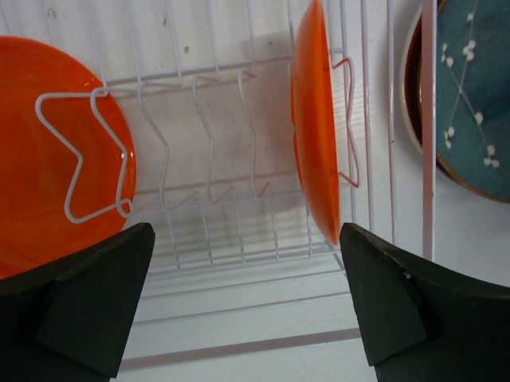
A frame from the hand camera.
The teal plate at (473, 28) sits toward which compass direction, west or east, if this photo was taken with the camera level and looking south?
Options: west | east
west
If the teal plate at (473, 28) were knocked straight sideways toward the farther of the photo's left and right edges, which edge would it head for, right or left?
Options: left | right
left
